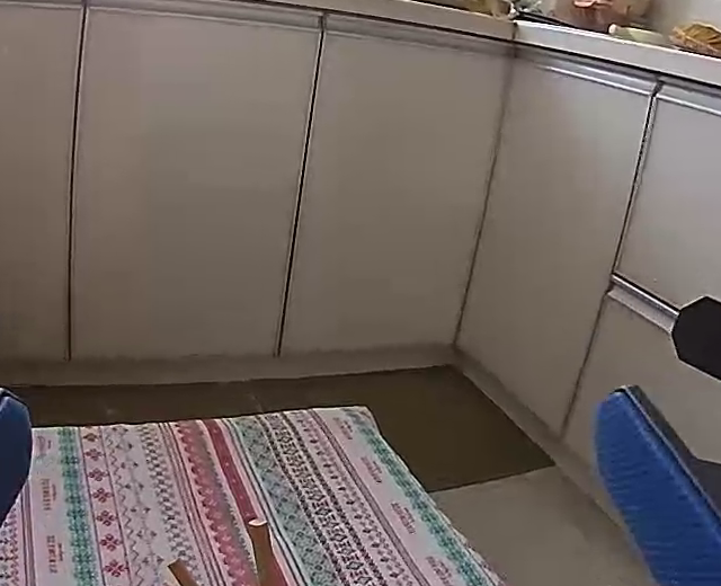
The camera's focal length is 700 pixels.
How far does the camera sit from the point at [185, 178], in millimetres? approx. 1149 mm
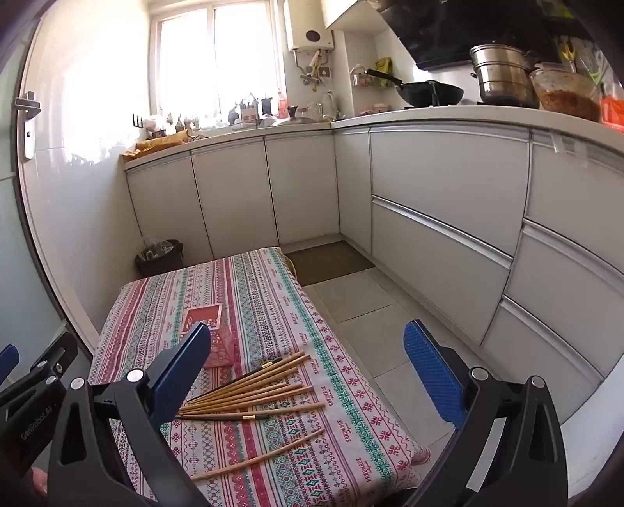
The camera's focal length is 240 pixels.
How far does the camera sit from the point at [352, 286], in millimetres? approx. 1172 mm
